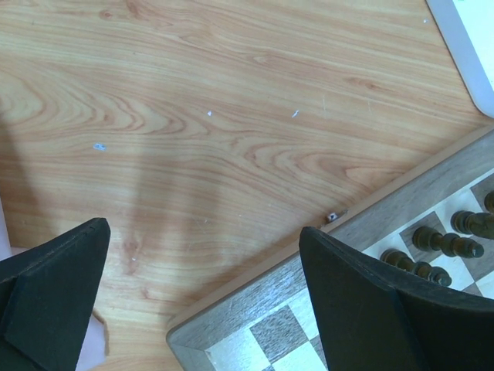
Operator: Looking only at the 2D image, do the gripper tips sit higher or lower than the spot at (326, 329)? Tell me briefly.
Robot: The gripper tips are higher in the 2D image.
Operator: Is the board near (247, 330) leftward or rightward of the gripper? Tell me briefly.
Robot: Hmm, right.
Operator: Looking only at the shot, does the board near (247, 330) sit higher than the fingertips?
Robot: No.
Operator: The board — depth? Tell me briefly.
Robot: Depth: 224 mm.
